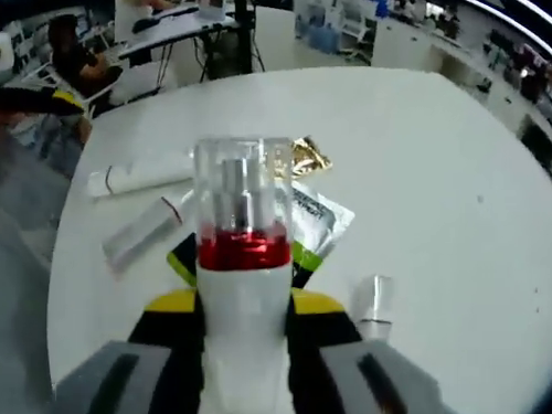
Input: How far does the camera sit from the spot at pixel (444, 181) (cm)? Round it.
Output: Approximately 28 centimeters
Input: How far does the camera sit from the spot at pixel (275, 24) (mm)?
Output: Approximately 1415 millimeters
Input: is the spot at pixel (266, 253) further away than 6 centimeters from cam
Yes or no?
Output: Yes
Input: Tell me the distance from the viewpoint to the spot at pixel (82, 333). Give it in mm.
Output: Approximately 139 millimeters
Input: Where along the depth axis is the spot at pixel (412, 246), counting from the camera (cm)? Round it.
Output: Approximately 22 centimeters
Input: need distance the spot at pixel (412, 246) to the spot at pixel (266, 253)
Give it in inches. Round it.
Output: Approximately 8 inches
